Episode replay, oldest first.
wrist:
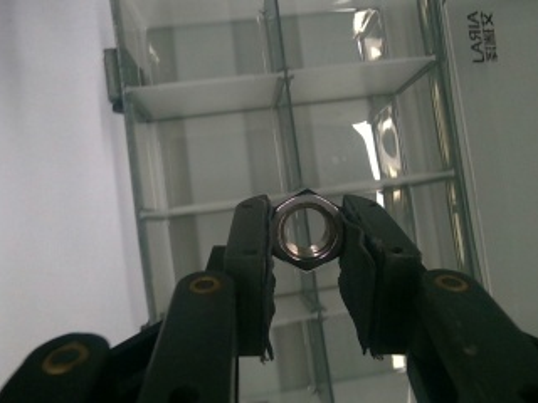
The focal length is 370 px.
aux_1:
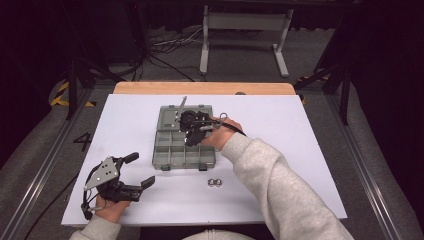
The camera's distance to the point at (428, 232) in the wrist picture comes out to 0.189 m.
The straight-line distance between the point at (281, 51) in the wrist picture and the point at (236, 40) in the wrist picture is 0.024 m.
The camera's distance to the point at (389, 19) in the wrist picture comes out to 0.191 m.
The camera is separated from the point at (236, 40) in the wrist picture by 0.186 m.
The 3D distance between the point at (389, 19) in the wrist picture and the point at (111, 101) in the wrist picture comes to 0.146 m.
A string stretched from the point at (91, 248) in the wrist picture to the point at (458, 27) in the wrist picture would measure 0.214 m.
